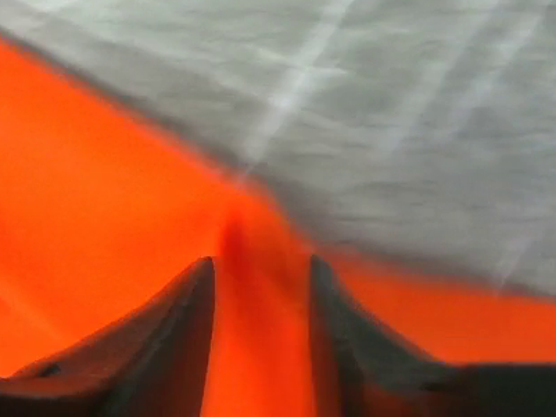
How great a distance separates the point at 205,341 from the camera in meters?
0.139

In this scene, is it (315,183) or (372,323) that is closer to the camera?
(372,323)

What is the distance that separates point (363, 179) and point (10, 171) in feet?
0.423

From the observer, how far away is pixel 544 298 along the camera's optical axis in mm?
222

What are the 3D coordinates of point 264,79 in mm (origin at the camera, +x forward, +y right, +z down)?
(198, -5, -47)

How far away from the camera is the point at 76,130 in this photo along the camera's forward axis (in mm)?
191

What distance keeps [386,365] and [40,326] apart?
0.165m

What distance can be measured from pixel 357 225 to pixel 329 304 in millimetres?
104

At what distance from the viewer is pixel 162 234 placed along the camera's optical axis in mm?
202

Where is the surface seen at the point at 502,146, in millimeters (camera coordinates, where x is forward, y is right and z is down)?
(211, 87, -24)

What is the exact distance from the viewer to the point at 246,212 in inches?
7.96

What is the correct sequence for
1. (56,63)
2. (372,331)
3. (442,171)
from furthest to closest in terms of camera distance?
(442,171)
(56,63)
(372,331)

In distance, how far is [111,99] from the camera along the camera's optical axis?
0.194 metres

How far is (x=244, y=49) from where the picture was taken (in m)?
0.196

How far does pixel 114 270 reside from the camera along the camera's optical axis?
7.99 inches

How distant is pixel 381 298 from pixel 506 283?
2.13 inches

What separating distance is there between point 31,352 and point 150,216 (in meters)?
0.070

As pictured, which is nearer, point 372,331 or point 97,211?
point 372,331

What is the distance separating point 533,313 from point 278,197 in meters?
0.112

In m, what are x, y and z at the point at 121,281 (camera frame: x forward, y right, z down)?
(0.204, -0.059, 0.027)

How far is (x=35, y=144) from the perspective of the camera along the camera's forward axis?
191 mm

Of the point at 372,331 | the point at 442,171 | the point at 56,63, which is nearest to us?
the point at 372,331
